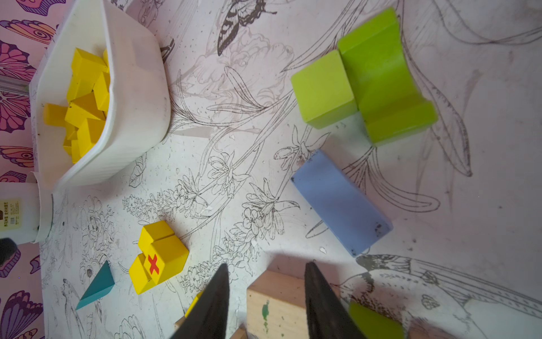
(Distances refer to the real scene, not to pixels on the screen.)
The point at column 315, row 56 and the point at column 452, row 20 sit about 7.6 centimetres from each other.
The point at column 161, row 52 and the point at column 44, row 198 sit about 48.6 centimetres from each other.
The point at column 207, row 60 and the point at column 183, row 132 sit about 7.7 centimetres from each other.
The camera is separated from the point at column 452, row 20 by 10.4 centimetres.
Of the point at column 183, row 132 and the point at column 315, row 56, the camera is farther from the point at column 183, row 132.
